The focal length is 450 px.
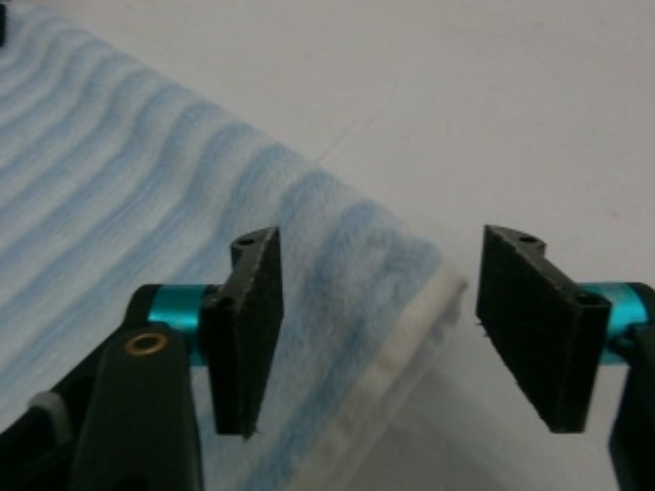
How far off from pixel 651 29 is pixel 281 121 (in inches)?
5.78

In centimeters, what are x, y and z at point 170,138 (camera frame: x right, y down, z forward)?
(-5.7, -3.9, 16.4)

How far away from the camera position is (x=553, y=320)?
0.237 feet

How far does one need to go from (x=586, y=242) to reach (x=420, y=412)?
7.0cm

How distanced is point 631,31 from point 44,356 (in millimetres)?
235

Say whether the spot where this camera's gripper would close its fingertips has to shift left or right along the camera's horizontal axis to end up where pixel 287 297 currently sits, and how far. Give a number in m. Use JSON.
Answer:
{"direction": "left", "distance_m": 0.020}

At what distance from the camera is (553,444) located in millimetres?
105

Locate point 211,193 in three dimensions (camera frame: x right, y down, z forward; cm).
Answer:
(-3.5, -1.6, 13.5)

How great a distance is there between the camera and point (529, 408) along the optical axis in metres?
0.110

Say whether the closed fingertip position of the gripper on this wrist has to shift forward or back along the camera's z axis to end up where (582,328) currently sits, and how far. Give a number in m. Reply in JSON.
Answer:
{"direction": "back", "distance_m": 0.046}

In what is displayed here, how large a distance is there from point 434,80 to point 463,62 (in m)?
0.015

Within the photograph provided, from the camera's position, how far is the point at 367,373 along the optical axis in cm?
9.3

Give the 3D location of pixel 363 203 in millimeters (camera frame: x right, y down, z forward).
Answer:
(10, -11, 119)

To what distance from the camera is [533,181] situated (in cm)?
14.2

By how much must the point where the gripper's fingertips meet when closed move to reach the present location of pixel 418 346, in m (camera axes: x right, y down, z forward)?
(0.014, 0.021, 0.006)

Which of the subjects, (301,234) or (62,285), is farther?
(62,285)

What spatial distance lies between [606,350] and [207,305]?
65 millimetres

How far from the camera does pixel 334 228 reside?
109 mm

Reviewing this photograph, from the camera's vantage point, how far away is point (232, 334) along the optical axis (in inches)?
2.57

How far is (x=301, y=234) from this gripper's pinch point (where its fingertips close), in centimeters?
2.0

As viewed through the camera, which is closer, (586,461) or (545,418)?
(545,418)

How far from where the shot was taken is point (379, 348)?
3.70 inches

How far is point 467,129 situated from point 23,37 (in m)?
0.210

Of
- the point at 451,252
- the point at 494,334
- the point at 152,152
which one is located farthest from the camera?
the point at 152,152

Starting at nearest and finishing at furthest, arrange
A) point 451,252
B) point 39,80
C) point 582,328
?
point 582,328 < point 451,252 < point 39,80

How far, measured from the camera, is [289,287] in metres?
0.111

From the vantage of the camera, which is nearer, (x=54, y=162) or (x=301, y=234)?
(x=301, y=234)
